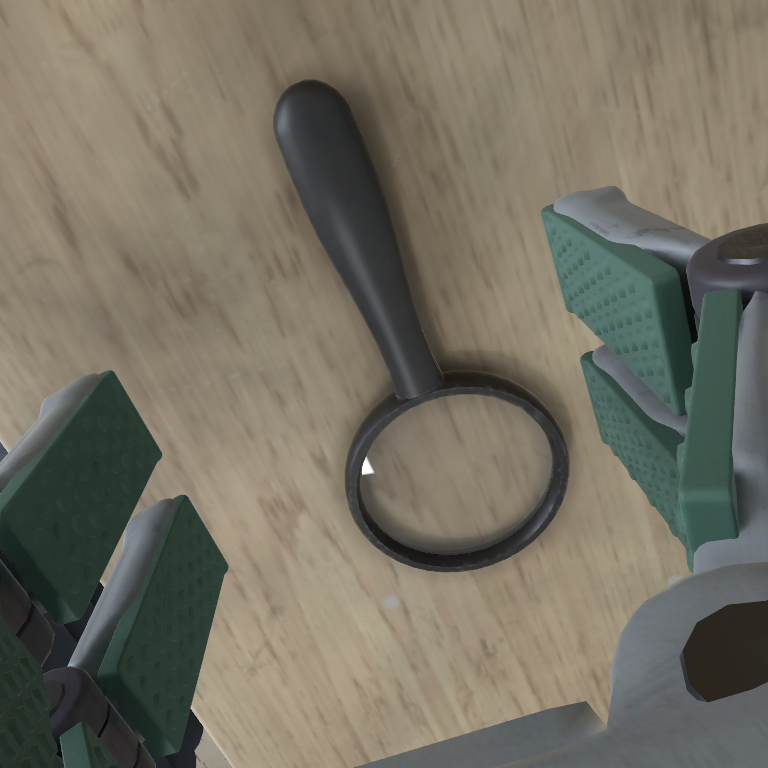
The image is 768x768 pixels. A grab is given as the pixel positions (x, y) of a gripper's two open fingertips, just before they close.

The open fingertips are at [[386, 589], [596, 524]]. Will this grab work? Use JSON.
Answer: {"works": false, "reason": "slips"}

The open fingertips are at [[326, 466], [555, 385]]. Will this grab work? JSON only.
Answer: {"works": true}

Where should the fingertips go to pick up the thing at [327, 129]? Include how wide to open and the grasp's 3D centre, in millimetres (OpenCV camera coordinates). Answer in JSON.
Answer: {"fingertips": [[345, 363], [512, 337]], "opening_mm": 59, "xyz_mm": [16, -12, 249]}

